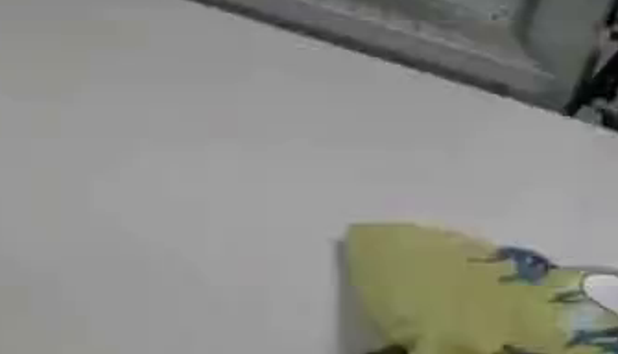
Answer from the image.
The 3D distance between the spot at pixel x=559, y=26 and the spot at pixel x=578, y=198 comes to 72.9 cm.
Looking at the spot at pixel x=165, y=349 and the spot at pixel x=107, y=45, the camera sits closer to the spot at pixel x=165, y=349.
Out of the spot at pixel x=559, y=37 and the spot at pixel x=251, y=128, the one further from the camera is the spot at pixel x=559, y=37.
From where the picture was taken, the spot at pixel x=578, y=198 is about 42.3 cm away.
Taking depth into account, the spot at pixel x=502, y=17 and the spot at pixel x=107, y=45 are 107.7 cm apart.
